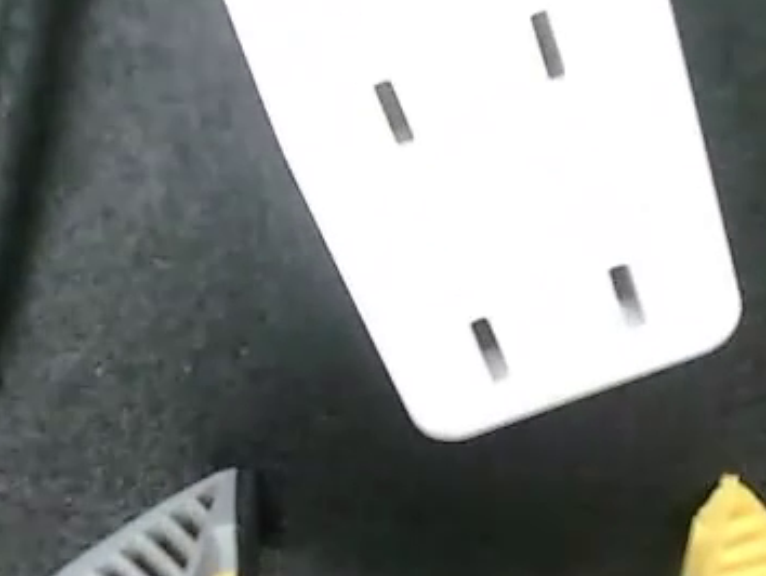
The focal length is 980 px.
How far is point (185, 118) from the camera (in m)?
0.09
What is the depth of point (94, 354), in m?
0.11
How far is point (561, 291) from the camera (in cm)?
8.2
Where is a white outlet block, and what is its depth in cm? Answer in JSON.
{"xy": [496, 144], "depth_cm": 7.5}
